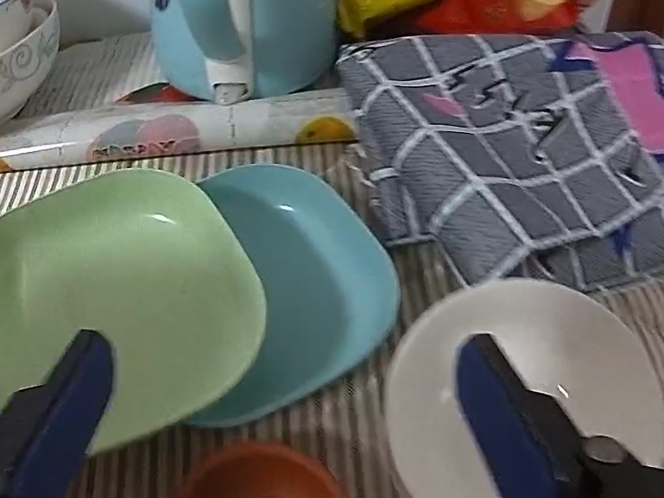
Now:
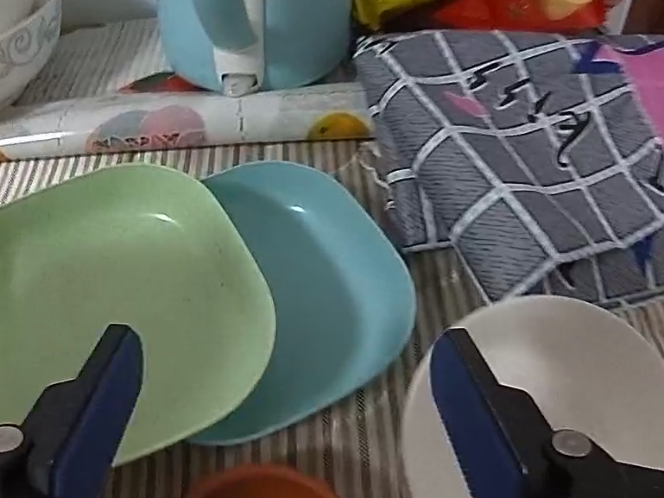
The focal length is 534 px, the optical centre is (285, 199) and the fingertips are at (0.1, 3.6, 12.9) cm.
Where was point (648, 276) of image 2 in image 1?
[627, 263]
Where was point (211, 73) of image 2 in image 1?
[203, 83]
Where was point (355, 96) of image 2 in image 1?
[340, 101]
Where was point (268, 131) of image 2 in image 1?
[259, 136]
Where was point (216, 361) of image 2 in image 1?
[212, 348]
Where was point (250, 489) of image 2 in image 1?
[248, 468]
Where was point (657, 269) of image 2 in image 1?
[635, 256]
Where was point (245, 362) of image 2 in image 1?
[238, 347]
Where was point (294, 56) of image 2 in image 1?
[282, 64]
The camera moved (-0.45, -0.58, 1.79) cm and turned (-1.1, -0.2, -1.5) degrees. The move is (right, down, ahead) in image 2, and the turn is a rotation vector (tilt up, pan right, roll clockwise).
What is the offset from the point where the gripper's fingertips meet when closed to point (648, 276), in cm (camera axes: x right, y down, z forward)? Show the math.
In image 1: (627, 263)
Lens distortion: too large to triangulate
Depth: about 25.7 cm
Right of the camera: about 21.2 cm
Down from the camera: about 4.5 cm
From the fingertips = (right, down, depth) - fingertips = (21.2, 4.5, 25.7) - (0.1, 3.6, 12.9) = (21.1, 0.9, 12.8) cm
Is that point where the fingertips would close? no
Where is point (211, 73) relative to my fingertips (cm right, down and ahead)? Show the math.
In image 1: (203, 83)
Lens distortion: small
Corrected for the turn = (203, 83) rotated by (1.1, 0.2, 1.5) degrees = (208, 70)
Parallax in x = 208 - 211 = -3 px, too small to triangulate
Depth: about 35.3 cm
Right of the camera: about -5.1 cm
Down from the camera: about -8.6 cm
From the fingertips = (right, down, depth) - fingertips = (-5.1, -8.6, 35.3) - (0.1, 3.6, 12.9) = (-5.2, -12.2, 22.4) cm
Is that point where the fingertips would close? no
